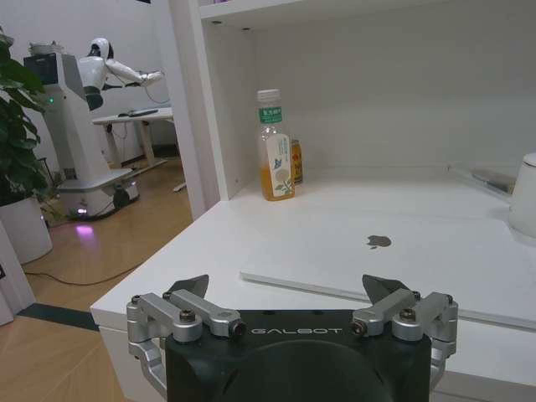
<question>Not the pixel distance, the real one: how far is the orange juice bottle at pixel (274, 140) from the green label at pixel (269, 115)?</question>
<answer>Roughly 4.6 cm.</answer>
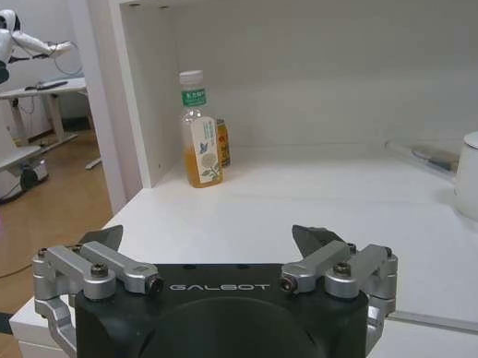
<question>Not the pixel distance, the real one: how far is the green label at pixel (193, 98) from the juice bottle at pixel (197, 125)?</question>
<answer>Roughly 4.6 cm.</answer>
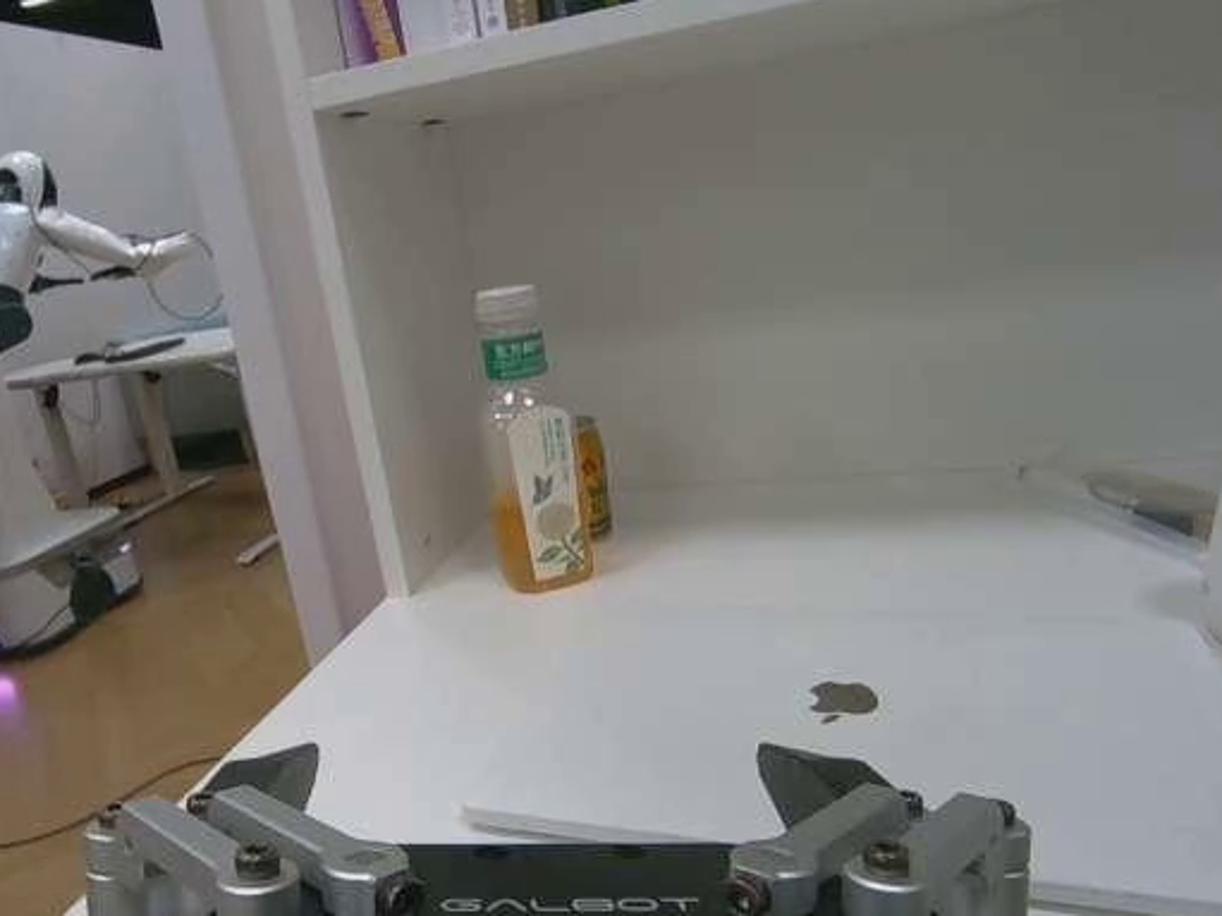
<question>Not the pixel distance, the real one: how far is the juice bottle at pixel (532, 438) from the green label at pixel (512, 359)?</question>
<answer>Roughly 5.3 cm.</answer>
